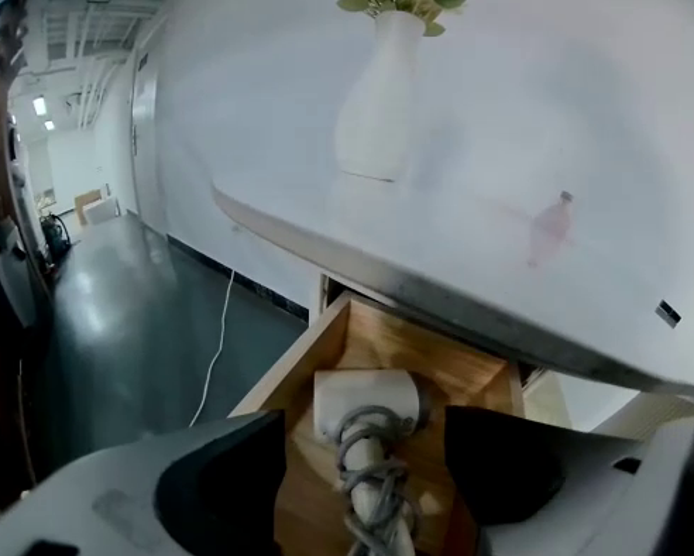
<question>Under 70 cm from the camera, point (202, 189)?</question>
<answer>no</answer>
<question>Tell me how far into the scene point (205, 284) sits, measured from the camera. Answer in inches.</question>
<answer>47 in</answer>
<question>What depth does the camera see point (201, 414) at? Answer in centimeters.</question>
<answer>56 cm</answer>
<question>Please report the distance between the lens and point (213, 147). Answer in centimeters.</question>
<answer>96 cm</answer>
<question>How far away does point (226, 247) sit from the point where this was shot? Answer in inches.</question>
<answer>47 in</answer>
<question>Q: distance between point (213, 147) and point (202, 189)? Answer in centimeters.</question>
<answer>28 cm</answer>
